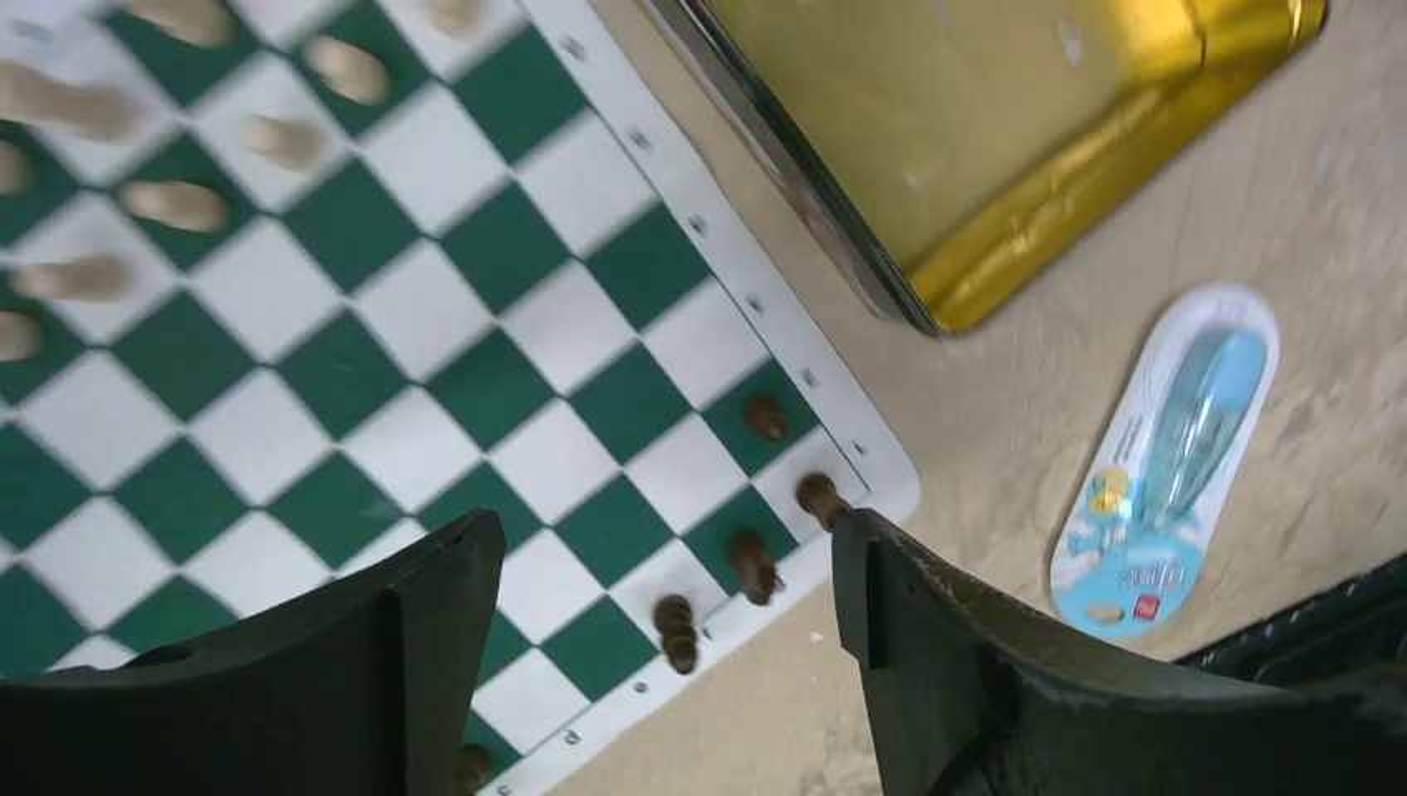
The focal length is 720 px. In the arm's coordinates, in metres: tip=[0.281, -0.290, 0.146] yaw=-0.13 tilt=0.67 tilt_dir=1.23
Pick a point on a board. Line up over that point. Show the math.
Board: pixel (481, 319)
Where the gripper would land: (637, 409)
Error right in the picture ~ -0.056 m
Error up in the picture ~ 0.036 m
Picture right, in the arm's axes = (cos(yaw), sin(yaw)) = (cos(-0.13), sin(-0.13)) = (0.992, -0.130)
Picture up, in the arm's axes = (-sin(yaw), cos(yaw)) = (0.130, 0.992)
Move = error right * picture right + error up * picture up = -0.056 * (0.992, -0.130) + 0.036 * (0.130, 0.992) = (-0.051, 0.043) m
Goal = tip + move = (0.281, -0.290) + (-0.051, 0.043) = (0.230, -0.247) m
Distance to move = sqrt((-0.051)**2 + 0.043**2) = 0.067 m
Already lined up (within 0.02 m)? 0.067 >= 0.02, so no
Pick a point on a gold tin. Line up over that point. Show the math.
Gold tin: pixel (954, 125)
Where the gripper would land: (637, 409)
Error right in the picture ~ 0.122 m
Error up in the picture ~ 0.109 m
Picture right, in the arm's axes = (cos(yaw), sin(yaw)) = (cos(-0.13), sin(-0.13)) = (0.992, -0.130)
Picture up, in the arm's axes = (-sin(yaw), cos(yaw)) = (0.130, 0.992)
Move = error right * picture right + error up * picture up = 0.122 * (0.992, -0.130) + 0.109 * (0.130, 0.992) = (0.135, 0.092) m
Goal = tip + move = (0.281, -0.290) + (0.135, 0.092) = (0.416, -0.198) m
Distance to move = sqrt(0.135**2 + 0.092**2) = 0.163 m
Already lined up (within 0.02 m)? 0.163 >= 0.02, so no
